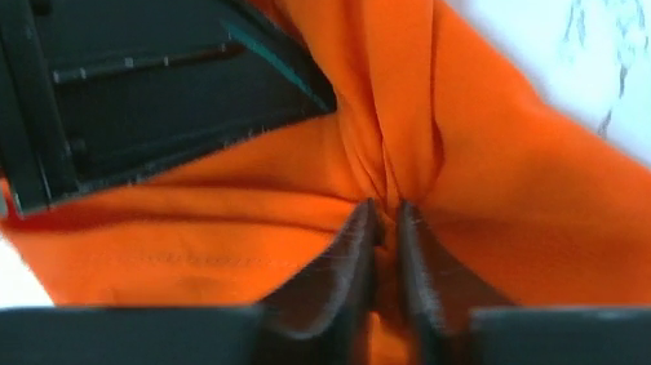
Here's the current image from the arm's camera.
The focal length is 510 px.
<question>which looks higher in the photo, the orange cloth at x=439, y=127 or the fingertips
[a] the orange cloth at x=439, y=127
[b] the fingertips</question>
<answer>a</answer>
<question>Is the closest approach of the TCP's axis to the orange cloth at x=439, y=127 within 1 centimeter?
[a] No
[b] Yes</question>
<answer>a</answer>
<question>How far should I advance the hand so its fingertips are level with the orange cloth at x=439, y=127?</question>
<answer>1.2 centimeters.</answer>
